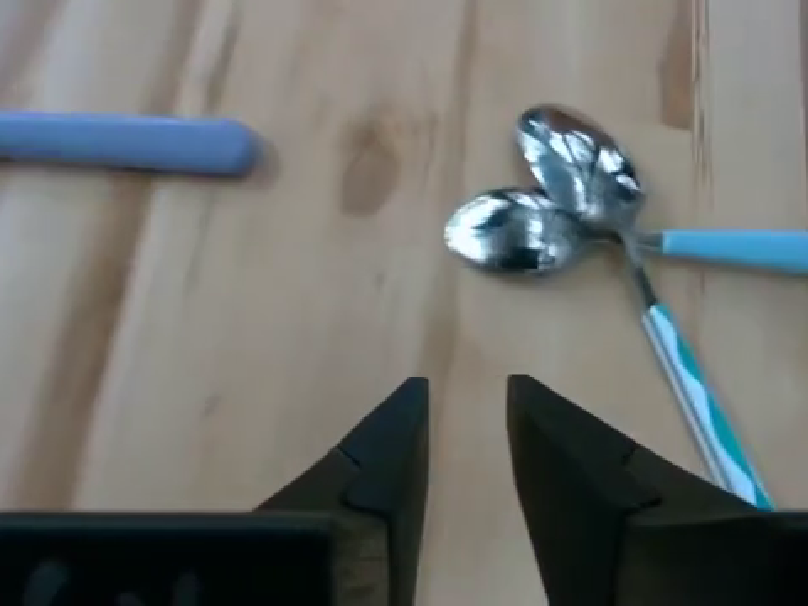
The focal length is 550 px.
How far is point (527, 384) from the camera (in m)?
0.101
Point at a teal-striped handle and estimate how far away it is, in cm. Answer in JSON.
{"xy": [697, 396], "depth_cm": 16.5}
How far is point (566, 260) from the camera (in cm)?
16.8
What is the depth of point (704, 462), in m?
0.165
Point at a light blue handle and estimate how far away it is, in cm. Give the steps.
Location: (793, 253)
Opposite edges: (775, 272), (779, 230)
Apparent span = sqrt((779 - 775)^2 + (272 - 230)^2) = 42 px
Actual span ≈ 1.4 cm
Distance from the camera = focal length * actual span / apparent span = 550 * 1.4 / 42 = 18.3 cm
